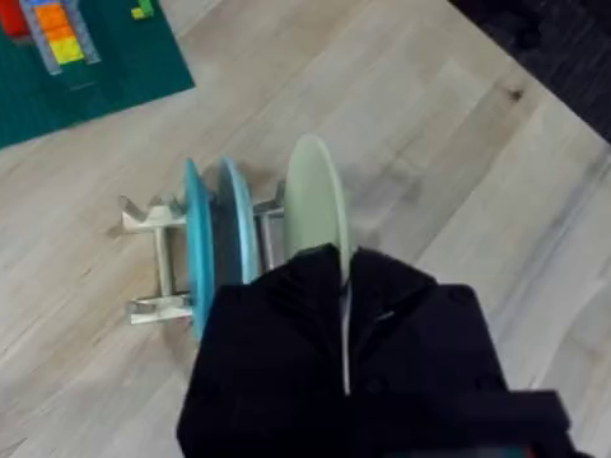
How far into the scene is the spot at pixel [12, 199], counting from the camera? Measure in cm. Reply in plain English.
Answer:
It's 35.9 cm away.
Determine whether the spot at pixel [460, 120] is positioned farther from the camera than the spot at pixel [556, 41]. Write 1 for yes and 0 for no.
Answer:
0
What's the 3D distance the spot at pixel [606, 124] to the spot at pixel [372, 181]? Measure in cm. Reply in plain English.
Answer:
Roughly 147.7 cm.
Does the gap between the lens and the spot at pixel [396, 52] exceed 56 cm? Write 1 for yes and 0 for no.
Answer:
0
